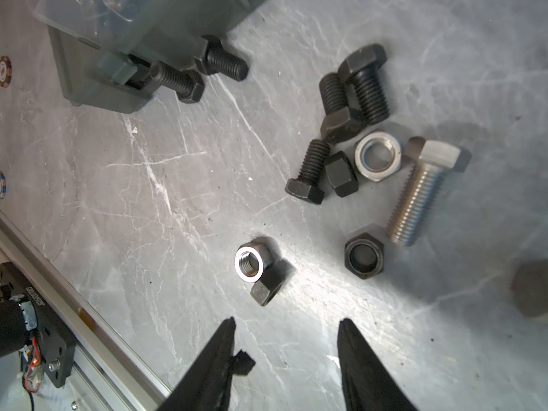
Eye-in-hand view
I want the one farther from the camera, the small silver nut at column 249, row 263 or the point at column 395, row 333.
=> The small silver nut at column 249, row 263 is the more distant one.
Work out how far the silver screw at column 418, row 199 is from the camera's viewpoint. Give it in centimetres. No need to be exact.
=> It's roughly 11 centimetres from the lens.
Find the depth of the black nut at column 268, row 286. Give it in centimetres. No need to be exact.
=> Its depth is about 15 centimetres.
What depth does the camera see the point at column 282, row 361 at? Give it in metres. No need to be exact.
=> Looks like 0.17 metres.
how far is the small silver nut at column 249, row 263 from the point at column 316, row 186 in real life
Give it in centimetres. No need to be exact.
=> It's about 7 centimetres.
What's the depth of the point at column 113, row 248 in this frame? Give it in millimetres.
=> The depth is 252 millimetres.
